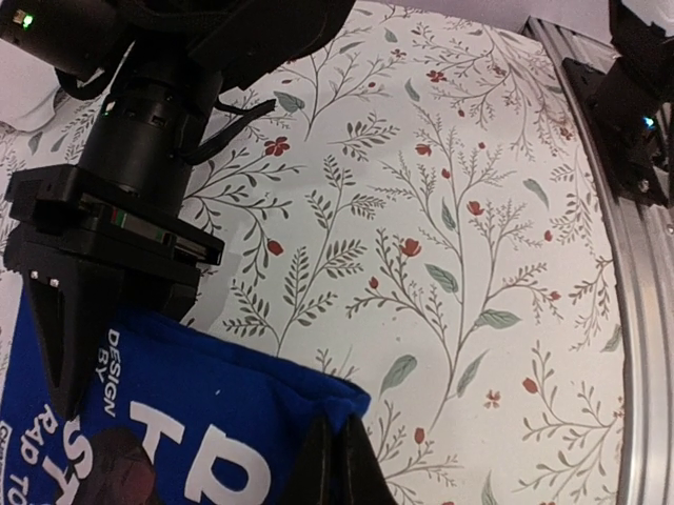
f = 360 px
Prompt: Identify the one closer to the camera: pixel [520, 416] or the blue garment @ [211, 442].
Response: the blue garment @ [211, 442]

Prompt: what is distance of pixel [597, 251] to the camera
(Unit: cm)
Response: about 21.3 centimetres

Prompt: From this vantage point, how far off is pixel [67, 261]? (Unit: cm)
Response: about 10.3 centimetres

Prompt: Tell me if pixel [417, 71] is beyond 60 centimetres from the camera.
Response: no

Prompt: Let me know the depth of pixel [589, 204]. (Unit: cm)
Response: about 23.2 centimetres

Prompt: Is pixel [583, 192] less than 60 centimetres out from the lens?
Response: yes

